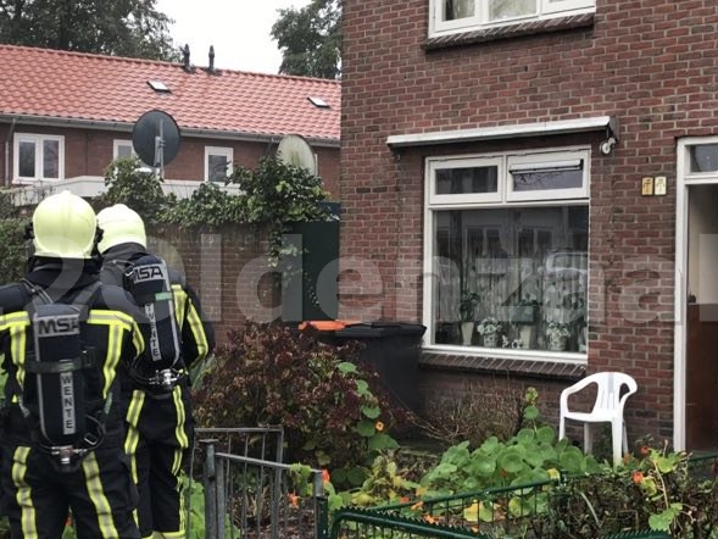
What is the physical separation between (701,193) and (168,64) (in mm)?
25296

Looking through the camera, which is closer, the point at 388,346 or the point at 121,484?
the point at 121,484

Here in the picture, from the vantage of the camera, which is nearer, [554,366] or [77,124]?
[554,366]

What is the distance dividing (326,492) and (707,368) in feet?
17.1

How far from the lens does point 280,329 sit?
8.51 meters

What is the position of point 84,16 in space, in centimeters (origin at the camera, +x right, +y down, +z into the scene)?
(-953, -879, 4318)

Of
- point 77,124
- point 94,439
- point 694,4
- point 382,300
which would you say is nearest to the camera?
point 94,439

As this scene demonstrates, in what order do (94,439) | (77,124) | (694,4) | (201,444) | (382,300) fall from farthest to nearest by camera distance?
1. (77,124)
2. (382,300)
3. (694,4)
4. (201,444)
5. (94,439)

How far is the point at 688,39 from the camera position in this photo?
9604 mm

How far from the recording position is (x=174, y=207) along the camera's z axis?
47.4 ft

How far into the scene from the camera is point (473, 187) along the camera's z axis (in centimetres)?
1123

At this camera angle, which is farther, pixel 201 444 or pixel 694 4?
pixel 694 4

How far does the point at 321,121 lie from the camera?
1270 inches

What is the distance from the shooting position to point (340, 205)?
12.5 meters

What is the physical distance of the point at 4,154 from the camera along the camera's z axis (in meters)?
29.7

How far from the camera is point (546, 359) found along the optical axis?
1061 centimetres

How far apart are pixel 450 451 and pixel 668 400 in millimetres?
2986

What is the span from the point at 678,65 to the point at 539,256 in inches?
82.0

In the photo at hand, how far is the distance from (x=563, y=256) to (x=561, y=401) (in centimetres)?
142

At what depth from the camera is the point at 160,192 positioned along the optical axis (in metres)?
14.8

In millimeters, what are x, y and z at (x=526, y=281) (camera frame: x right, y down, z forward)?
(1474, 103, 10900)

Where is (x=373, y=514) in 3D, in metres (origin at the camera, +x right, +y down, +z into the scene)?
(0.06, 1.03, 5.19)

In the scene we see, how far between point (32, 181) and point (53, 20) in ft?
50.7
